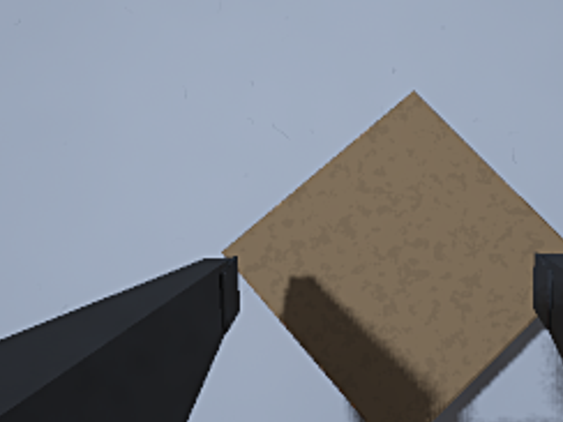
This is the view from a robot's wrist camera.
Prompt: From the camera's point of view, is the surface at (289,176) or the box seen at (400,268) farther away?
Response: surface at (289,176)

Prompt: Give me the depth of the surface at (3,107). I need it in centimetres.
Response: 26.7

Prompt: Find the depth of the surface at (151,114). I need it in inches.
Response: 10.2

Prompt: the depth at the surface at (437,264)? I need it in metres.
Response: 0.195

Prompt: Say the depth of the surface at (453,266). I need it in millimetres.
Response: 194

